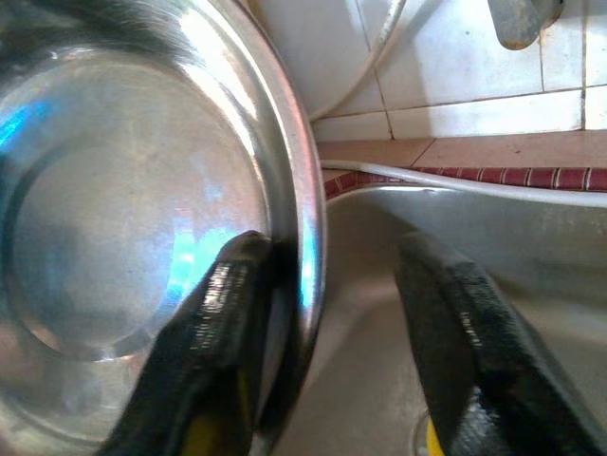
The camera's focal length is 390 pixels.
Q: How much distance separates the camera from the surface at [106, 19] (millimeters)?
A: Approximately 122 millimeters
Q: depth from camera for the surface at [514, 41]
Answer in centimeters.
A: Approximately 25.4 centimeters
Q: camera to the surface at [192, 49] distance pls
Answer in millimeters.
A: Approximately 113 millimeters
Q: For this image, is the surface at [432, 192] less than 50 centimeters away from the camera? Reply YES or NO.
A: YES
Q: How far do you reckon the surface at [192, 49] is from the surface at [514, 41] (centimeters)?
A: Approximately 23.6 centimeters
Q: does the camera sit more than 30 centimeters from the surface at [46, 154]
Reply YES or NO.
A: NO
